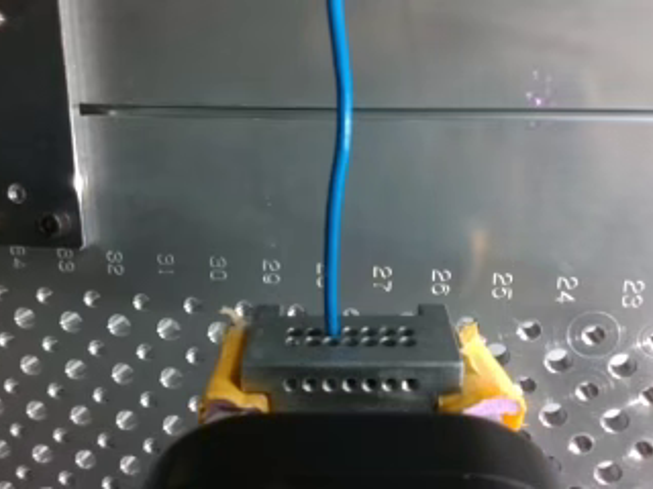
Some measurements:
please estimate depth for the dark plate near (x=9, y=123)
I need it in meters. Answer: 0.222 m
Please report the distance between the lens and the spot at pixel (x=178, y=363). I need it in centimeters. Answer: 23.5 cm
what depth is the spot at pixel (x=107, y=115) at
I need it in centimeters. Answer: 21.8 cm
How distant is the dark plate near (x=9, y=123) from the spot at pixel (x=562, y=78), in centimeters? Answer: 18.7 cm
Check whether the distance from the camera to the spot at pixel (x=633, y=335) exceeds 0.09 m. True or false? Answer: True
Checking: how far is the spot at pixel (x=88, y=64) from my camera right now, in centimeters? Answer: 21.5 cm
